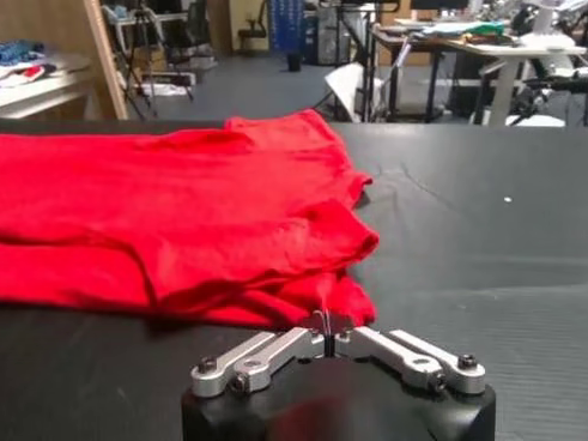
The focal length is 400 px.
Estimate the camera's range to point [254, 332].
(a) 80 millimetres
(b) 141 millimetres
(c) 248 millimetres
c
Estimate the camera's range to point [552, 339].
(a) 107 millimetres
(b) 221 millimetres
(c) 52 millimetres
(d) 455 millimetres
b
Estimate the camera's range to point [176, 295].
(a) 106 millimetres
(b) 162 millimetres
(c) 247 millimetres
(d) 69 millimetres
c
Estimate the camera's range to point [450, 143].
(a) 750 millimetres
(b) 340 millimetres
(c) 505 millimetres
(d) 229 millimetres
c
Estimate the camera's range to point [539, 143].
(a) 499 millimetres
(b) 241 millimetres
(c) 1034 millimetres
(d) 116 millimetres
a
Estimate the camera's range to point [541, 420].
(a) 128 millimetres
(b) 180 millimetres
b
